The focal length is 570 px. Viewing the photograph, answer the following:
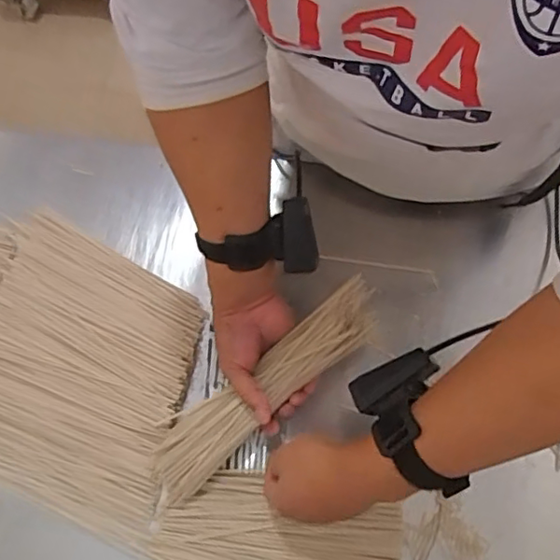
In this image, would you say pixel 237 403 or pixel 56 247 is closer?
pixel 237 403

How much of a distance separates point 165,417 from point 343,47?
42.2cm

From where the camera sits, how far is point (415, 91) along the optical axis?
1.164ft

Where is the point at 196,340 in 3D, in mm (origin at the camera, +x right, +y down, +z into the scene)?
(-96, 69, 653)

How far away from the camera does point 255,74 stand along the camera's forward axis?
1.505 feet

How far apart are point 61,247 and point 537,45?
586mm

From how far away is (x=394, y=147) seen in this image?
0.60 m

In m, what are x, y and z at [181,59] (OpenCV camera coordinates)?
(-0.070, -0.157, 0.405)

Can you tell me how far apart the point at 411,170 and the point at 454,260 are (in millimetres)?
178

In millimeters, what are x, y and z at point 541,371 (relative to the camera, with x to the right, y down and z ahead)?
(154, 53, 335)

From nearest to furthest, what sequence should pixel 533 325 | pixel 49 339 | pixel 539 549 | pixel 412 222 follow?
pixel 533 325 < pixel 539 549 < pixel 49 339 < pixel 412 222

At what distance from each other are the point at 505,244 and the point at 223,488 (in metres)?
0.45

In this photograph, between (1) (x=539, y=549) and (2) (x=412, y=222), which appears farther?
(2) (x=412, y=222)

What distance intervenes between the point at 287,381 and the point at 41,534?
0.31m

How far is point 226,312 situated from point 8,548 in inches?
13.32

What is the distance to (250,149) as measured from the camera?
487 mm

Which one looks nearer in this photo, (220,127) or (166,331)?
(220,127)

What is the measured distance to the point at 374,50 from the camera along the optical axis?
35.2 centimetres

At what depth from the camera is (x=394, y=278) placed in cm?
74.7

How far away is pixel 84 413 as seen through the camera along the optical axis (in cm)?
62.1

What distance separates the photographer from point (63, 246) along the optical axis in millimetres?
700

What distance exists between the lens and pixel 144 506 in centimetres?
59.3

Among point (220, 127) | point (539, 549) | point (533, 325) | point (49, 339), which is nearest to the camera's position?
point (533, 325)
